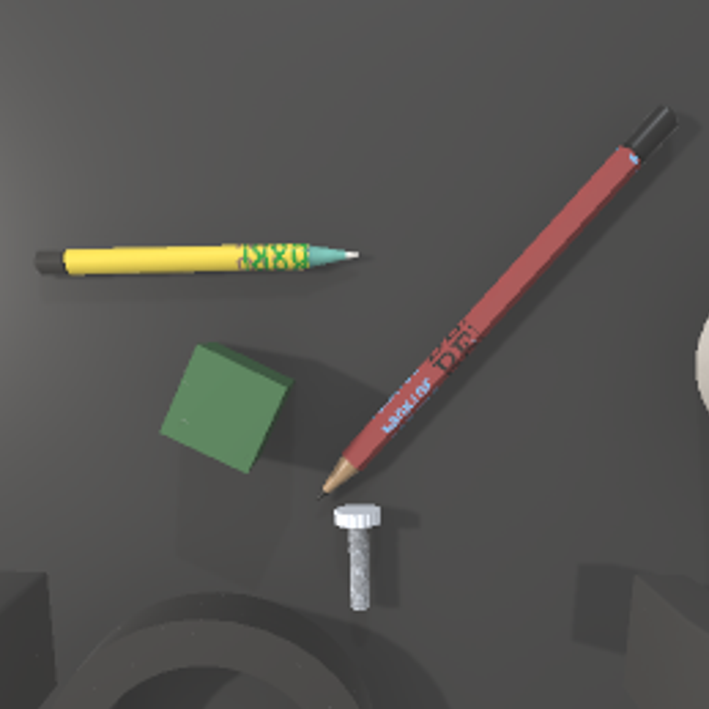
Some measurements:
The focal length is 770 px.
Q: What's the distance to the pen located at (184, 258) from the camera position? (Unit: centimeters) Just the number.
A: 23.2
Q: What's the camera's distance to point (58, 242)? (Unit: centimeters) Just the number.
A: 24.0
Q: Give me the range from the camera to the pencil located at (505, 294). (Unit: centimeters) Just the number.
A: 23.1
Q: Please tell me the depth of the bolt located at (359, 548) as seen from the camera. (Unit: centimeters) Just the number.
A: 23.2
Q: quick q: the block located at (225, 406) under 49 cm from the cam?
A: Yes
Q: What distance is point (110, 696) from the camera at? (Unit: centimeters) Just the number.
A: 22.0
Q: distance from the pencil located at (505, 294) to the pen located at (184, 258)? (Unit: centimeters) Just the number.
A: 9.3
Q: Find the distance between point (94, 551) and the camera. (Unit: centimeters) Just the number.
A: 24.3
